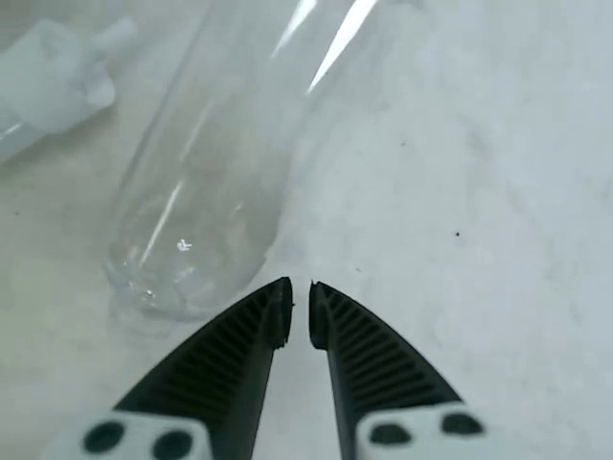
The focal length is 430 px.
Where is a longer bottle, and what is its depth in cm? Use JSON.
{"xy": [198, 206], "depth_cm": 13.8}
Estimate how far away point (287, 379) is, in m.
0.164
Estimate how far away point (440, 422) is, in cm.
7.5
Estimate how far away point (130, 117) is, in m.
0.127
